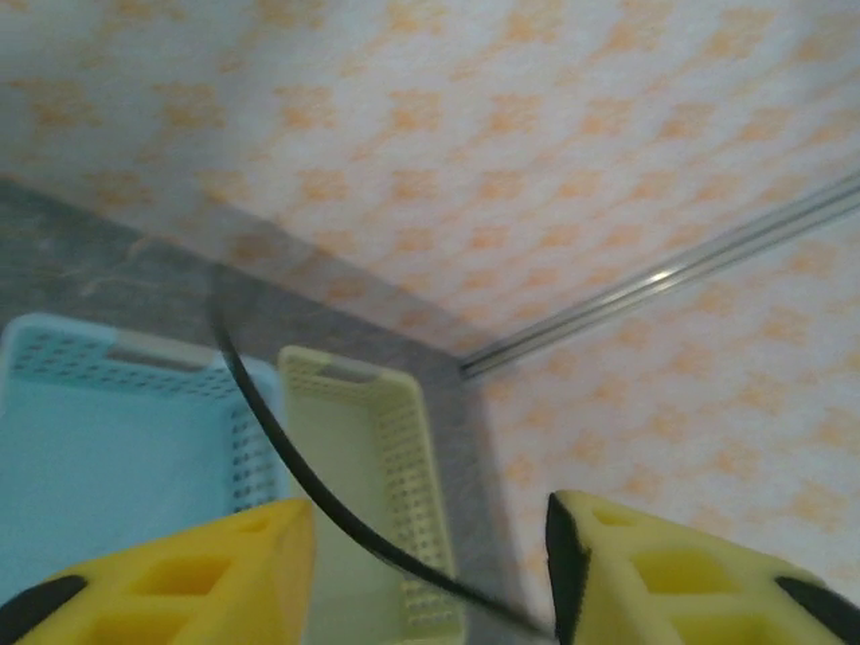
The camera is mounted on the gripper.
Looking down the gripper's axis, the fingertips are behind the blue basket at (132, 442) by 10.9 in.
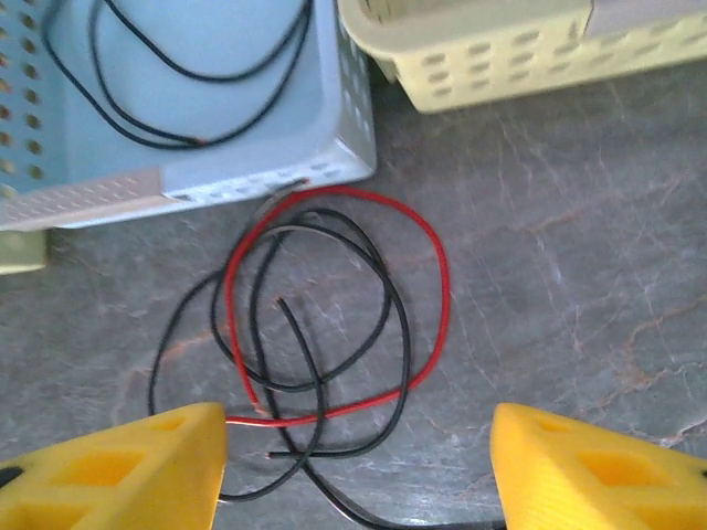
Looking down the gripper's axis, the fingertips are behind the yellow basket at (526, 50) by 3.6 in.
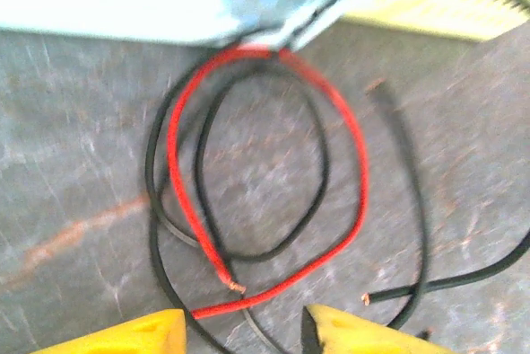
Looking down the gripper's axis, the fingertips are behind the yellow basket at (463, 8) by 7.3 in.
